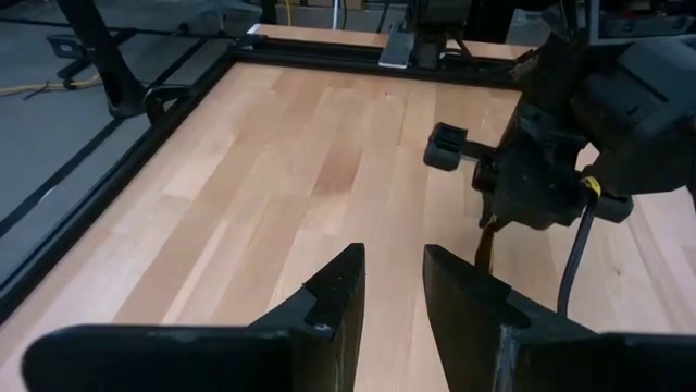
Question: How far is the spot at pixel column 92, row 122 from the spot at pixel column 98, row 109 (millimetres)? Digits only.
Answer: 148

Question: How far is the spot at pixel column 195, row 309 from the spot at pixel column 472, row 203 (millimetres)? Digits only.
Answer: 332

Question: How far is the spot at pixel column 480, row 239 from the spot at pixel column 39, row 316 (millimetres)? Digits only.
Answer: 455

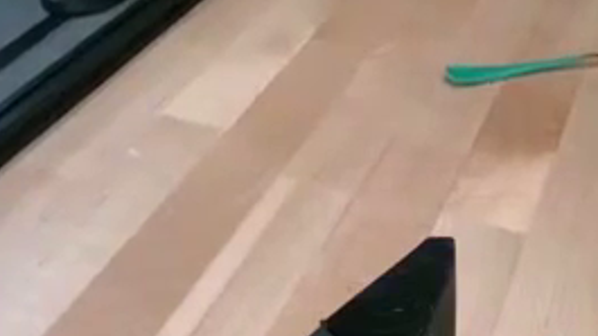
Question: How far is the spot at pixel column 168, row 163 from the spot at pixel column 384, row 50 (millimetres)? Digits only.
Answer: 167

Question: How far is the spot at pixel column 377, row 147 from the spot at pixel column 102, row 32 (millimetres)? Digits only.
Answer: 207

Question: How far is the spot at pixel column 560, row 307 from the spot at pixel column 332, row 201 (millimetres)? Digits only.
Answer: 133

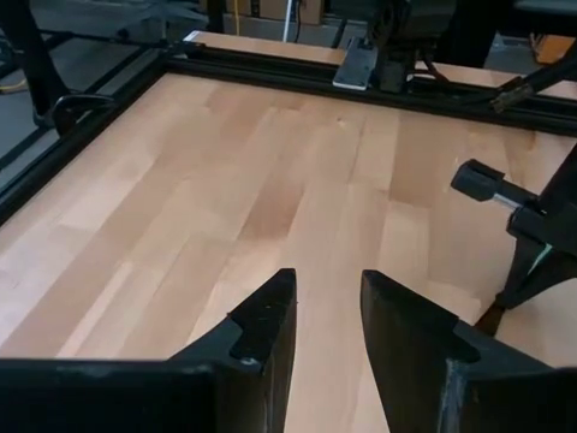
Question: How far is the spot at pixel column 423, row 267 from the spot at pixel column 558, row 224 (millimetres)? Digits only.
Answer: 136

Question: How far is the spot at pixel column 22, row 203 from the spot at pixel column 71, row 78 (millimetres)? Digits only.
Answer: 2577

Question: How far is the spot at pixel column 518, row 161 from the spot at pixel column 440, row 181 (millimetres)? Digits only.
Answer: 120

